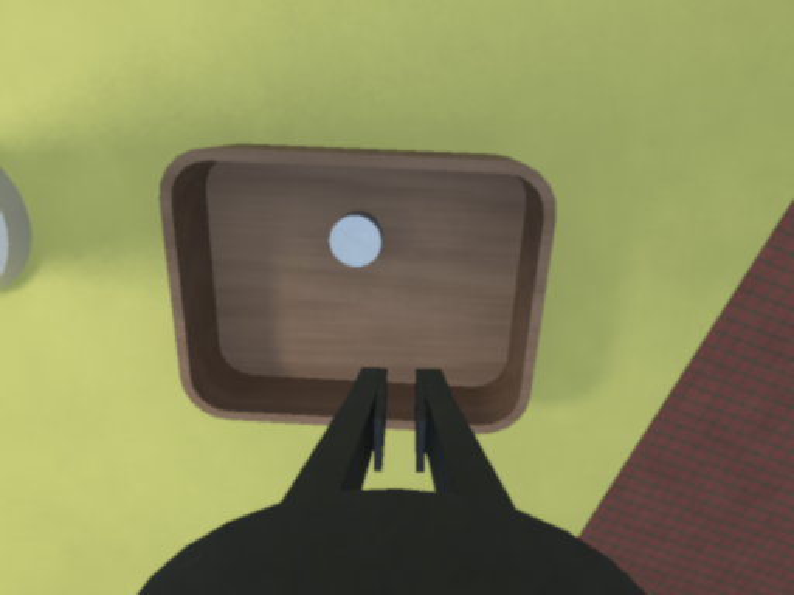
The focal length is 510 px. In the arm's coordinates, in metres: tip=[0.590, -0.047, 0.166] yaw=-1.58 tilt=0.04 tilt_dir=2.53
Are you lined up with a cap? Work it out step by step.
Cap: pixel (357, 239)
Where the gripper would land: (408, 279)
Offset right in the picture ≈ -0.025 m
Offset up in the picture ≈ 0.025 m
Picture right, in the arm's axes = (cos(yaw), sin(yaw)) = (cos(-1.58), sin(-1.58)) = (-0.009, -1.000)
Picture up, in the arm's axes = (-sin(yaw), cos(yaw)) = (1.000, -0.009)
Move = offset right × picture right + offset up × picture up = -0.025 × (-0.009, -1.000) + 0.025 × (1.000, -0.009) = (0.025, 0.025) m
Goal = tip + move = (0.590, -0.047) + (0.025, 0.025) = (0.615, -0.022) m
Length of the move = √(0.025² + 0.025²) = 0.035 m
Lined up (within 0.02 m)? 0.035 ≥ 0.02, so no
